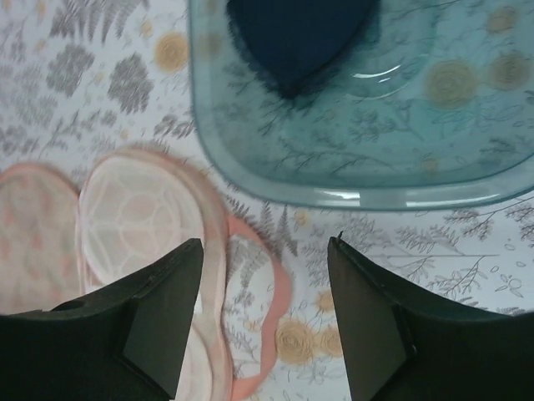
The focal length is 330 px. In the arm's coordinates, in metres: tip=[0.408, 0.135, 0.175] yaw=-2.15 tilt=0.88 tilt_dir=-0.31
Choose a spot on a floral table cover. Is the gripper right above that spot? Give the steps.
Floral table cover: pixel (95, 73)
Spot straight below the gripper: (321, 219)
Error right in the picture ≈ -0.252 m
Error up in the picture ≈ 0.159 m
Picture right, in the arm's axes = (cos(yaw), sin(yaw)) = (cos(-2.15), sin(-2.15)) = (-0.547, -0.837)
Picture up, in the arm's axes = (-sin(yaw), cos(yaw)) = (0.837, -0.547)
Move = error right * picture right + error up * picture up = -0.252 * (-0.547, -0.837) + 0.159 * (0.837, -0.547) = (0.271, 0.124) m
New position = tip + move = (0.408, 0.135) + (0.271, 0.124) = (0.679, 0.259) m
Distance to move = sqrt(0.271^2 + 0.124^2) = 0.298 m
Lined up (within 0.02 m)? 0.298 >= 0.02, so no
